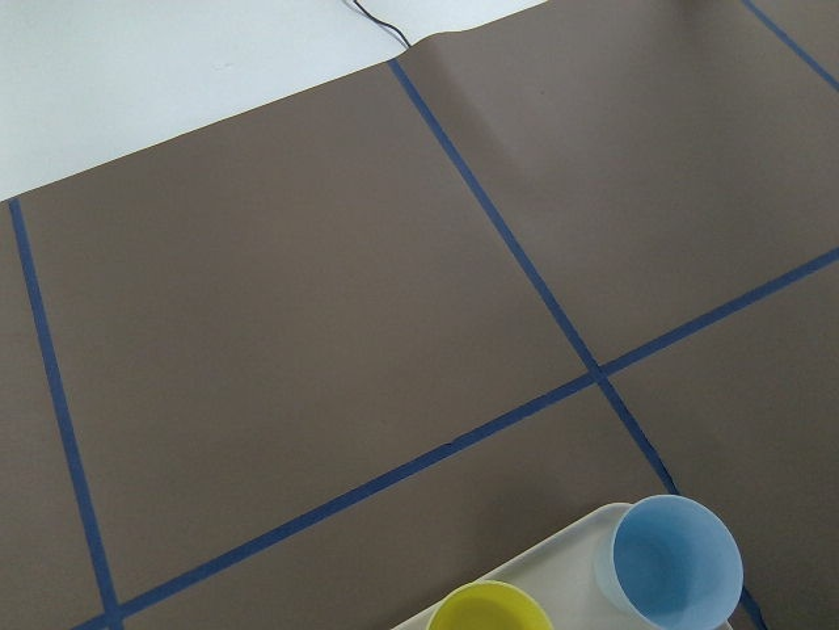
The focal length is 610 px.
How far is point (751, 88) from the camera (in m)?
0.62
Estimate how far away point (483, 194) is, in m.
0.57
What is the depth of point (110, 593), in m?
0.43
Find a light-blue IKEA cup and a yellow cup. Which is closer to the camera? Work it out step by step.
Light-blue IKEA cup: pixel (669, 565), depth ≈ 42.7 cm
Yellow cup: pixel (488, 604), depth ≈ 38.7 cm
Depths: 38.7 < 42.7
Closer to the camera: yellow cup
